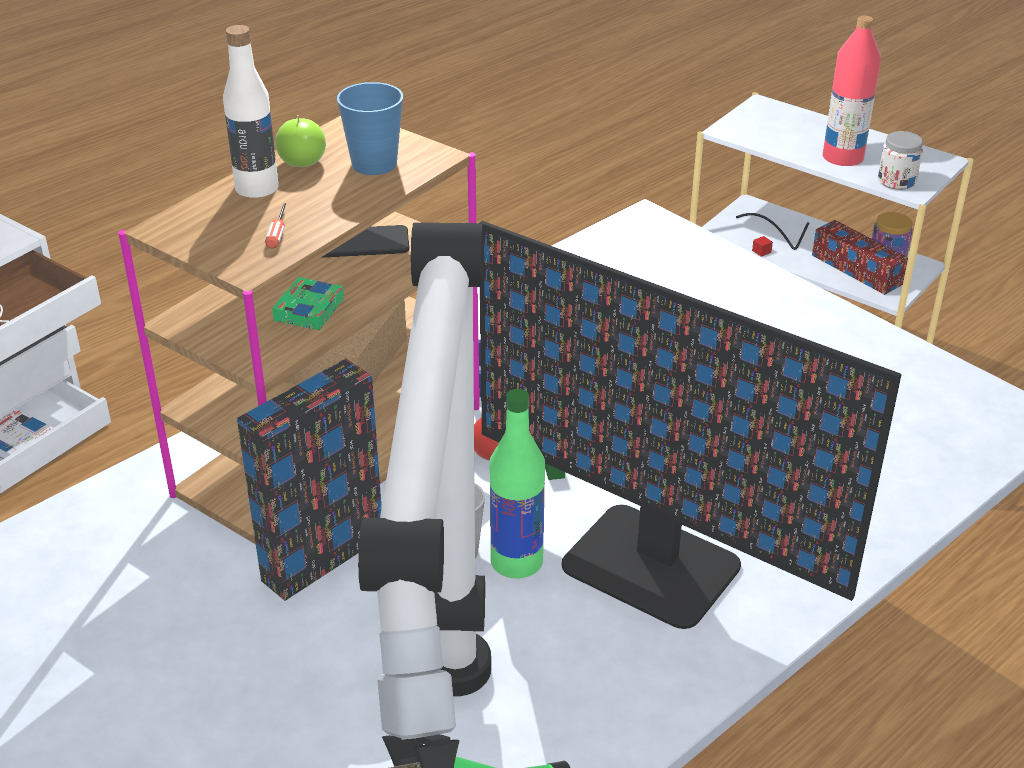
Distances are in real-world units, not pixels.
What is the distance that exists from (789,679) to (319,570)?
1298 mm

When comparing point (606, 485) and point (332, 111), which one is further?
point (332, 111)

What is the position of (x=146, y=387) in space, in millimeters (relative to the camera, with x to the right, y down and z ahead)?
(-956, 9, 3713)

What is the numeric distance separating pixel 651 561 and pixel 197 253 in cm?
76.7

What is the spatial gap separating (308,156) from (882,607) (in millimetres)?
1755

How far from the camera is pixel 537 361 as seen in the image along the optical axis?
1.955 meters

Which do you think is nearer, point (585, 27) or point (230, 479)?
point (230, 479)

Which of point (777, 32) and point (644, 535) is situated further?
point (777, 32)

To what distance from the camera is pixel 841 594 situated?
184.5cm

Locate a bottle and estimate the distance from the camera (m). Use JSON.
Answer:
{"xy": [248, 120], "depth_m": 1.879}

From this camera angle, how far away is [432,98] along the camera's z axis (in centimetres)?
504.7

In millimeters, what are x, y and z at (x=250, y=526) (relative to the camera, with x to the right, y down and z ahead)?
(-384, 209, 2086)

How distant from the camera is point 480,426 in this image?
86.36 inches

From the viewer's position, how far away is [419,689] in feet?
4.356

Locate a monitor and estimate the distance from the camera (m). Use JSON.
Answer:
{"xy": [682, 427], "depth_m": 1.858}

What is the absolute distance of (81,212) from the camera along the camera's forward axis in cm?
441.8

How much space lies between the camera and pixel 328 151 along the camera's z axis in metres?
2.054

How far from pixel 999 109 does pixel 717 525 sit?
3582 millimetres

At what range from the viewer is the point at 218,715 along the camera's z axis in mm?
1828
